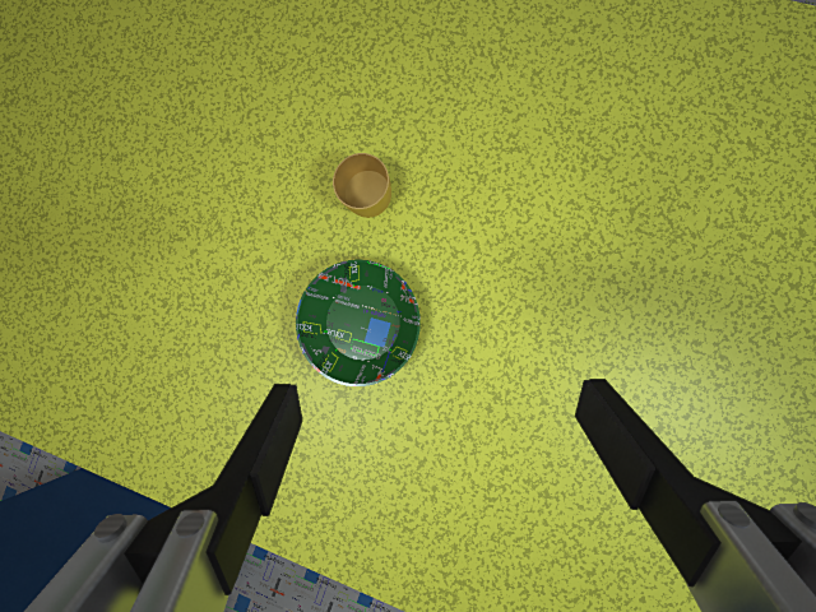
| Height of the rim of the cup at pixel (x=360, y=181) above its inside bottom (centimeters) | 3.7 cm |
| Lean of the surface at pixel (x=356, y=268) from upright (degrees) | 38° |
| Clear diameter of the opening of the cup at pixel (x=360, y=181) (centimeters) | 6.0 cm |
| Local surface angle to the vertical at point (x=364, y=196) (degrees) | 90° |
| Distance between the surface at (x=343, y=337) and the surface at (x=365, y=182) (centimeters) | 18.9 cm |
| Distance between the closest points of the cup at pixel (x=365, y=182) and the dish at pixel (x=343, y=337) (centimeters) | 5.4 cm |
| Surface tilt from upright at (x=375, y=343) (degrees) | 90° |
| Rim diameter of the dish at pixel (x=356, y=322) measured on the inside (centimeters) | 13.7 cm |
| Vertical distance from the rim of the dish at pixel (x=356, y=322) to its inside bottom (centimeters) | 3.0 cm |
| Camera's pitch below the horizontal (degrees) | 84° |
